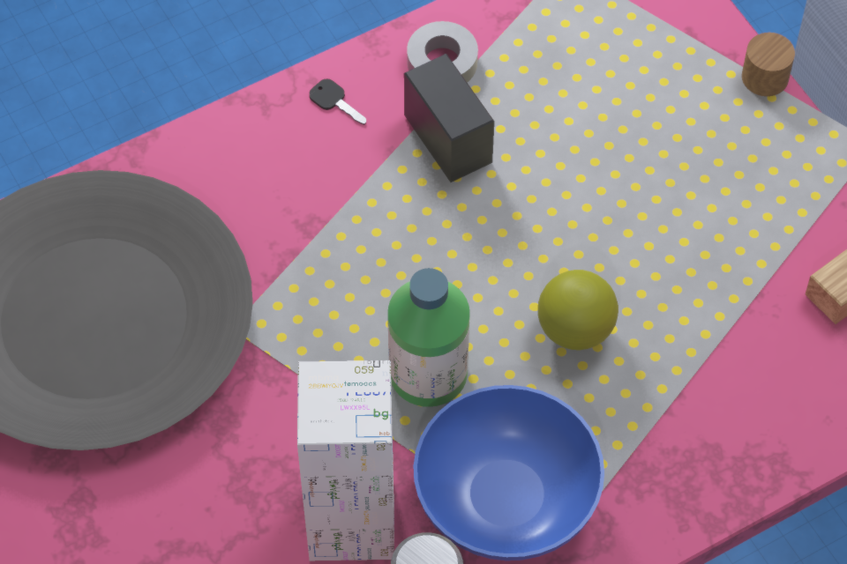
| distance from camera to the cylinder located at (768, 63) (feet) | 6.5 |
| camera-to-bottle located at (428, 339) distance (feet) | 5.8 |
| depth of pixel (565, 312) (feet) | 6.0 |
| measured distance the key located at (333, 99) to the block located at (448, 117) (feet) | 0.4 |
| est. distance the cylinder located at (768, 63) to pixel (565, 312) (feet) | 1.1 |
